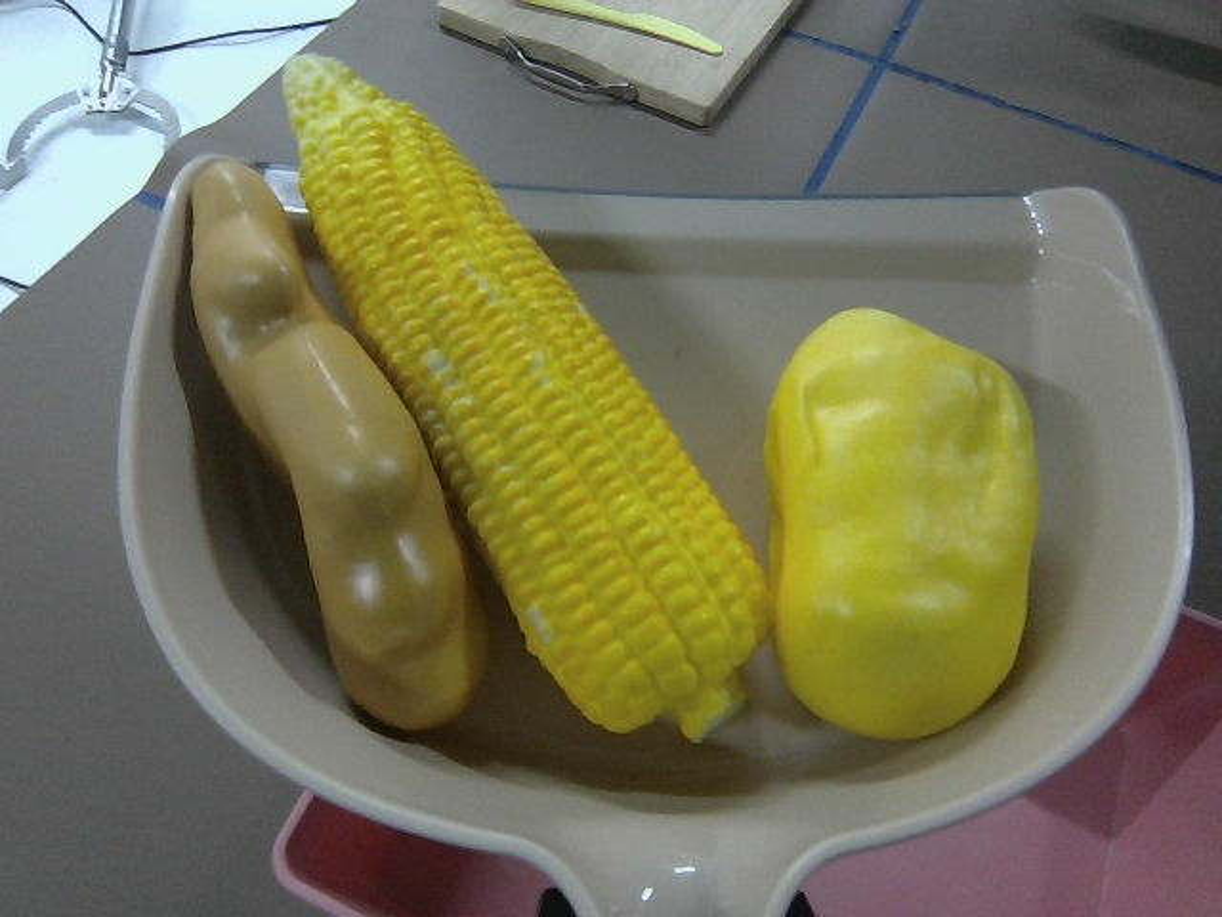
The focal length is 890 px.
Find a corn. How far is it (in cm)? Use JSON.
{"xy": [634, 587], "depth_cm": 15.9}
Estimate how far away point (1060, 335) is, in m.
0.215
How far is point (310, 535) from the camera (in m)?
0.156
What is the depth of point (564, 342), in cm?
17.5
